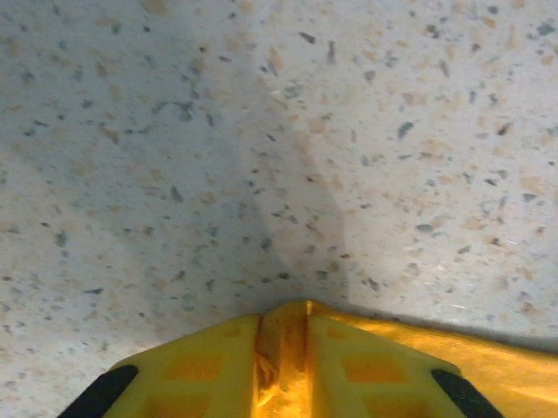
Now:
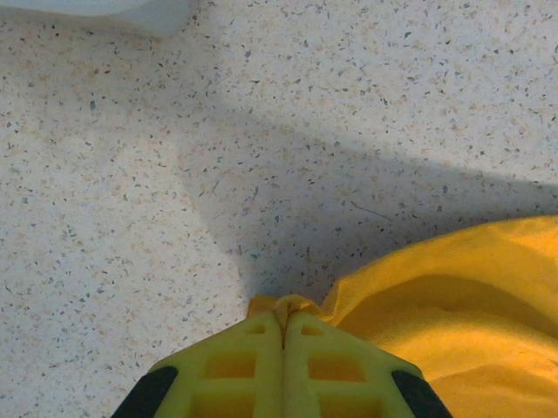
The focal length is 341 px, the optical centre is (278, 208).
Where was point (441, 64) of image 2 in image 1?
[491, 183]
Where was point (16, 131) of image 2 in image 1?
out of view
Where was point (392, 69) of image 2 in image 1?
[380, 215]
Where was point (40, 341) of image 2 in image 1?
out of view
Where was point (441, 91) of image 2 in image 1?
[495, 243]
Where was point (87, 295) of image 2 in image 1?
out of view
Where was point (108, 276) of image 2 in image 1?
out of view
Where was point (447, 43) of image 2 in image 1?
[503, 132]
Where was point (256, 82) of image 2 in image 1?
[97, 292]
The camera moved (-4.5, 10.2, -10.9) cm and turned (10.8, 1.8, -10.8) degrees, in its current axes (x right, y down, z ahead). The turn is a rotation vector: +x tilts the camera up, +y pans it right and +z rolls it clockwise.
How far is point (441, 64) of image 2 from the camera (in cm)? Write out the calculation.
Match in image 1: (491, 183)
Lens distortion: small
Corrected for the turn = (491, 183) rotated by (-10.8, -1.8, 10.8) degrees = (474, 286)
Disparity in y = 286 - 64 = 222 px
Pixels from centre = 286 - 208 = 78 px
Depth = (focal length * move down - pixels from centre * move ahead) / disparity = (341 * 10.2 - 78 * (-10.9)) / 222 = (3478.2 - (-850.2)) / 222 = 4328.4 / 222 = 19.5 cm
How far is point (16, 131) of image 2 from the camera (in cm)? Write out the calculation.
Match in image 1: out of view, so can't triangulate
Estimated depth: about 19.7 cm
